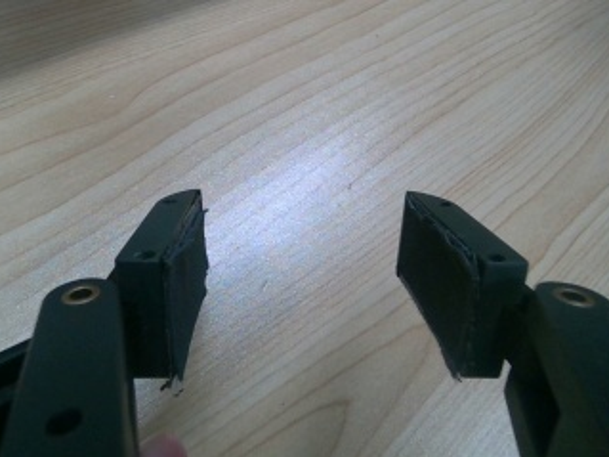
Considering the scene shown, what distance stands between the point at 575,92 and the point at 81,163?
22.5 cm

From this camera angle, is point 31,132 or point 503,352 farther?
point 31,132

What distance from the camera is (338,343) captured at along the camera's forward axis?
5.02 inches

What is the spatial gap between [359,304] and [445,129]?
0.294 feet

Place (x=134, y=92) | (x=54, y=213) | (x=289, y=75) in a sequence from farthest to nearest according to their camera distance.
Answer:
(x=289, y=75) → (x=134, y=92) → (x=54, y=213)

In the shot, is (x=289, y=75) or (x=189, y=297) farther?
(x=289, y=75)

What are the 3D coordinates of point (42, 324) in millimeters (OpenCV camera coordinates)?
(-42, 15, 62)

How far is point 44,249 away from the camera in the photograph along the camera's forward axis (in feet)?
0.381

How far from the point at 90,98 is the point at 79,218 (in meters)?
0.047

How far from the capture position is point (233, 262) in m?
0.130

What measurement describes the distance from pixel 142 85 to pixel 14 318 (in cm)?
9.0

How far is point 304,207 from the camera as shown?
0.145 meters

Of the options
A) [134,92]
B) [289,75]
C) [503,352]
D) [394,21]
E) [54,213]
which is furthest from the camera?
[394,21]

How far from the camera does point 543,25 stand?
0.229 m

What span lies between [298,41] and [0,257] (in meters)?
0.140

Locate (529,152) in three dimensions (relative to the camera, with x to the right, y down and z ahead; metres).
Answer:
(0.097, -0.033, 0.185)

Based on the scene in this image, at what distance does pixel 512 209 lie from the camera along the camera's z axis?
0.169 m

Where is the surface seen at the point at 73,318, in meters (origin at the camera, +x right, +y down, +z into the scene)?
(-0.037, 0.015, 0.064)

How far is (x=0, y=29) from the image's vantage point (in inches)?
5.64

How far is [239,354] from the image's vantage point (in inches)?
4.67

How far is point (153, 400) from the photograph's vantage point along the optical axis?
10.8 cm

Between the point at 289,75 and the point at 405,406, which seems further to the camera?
the point at 289,75
